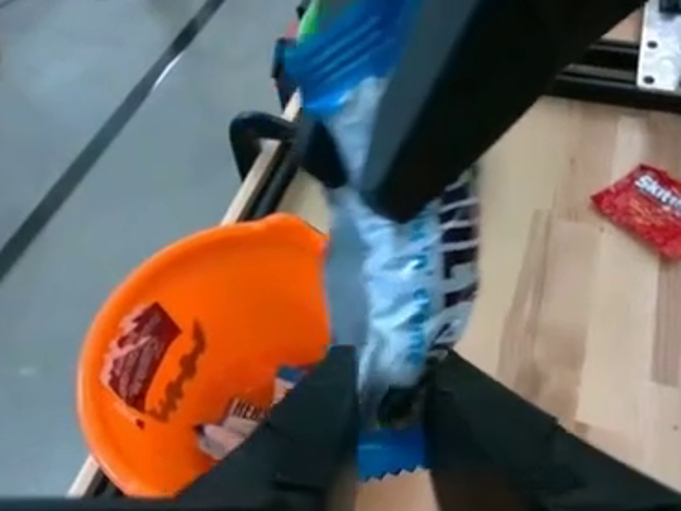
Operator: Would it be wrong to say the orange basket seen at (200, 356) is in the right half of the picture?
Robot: yes
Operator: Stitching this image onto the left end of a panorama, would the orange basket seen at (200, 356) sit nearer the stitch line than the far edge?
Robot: no
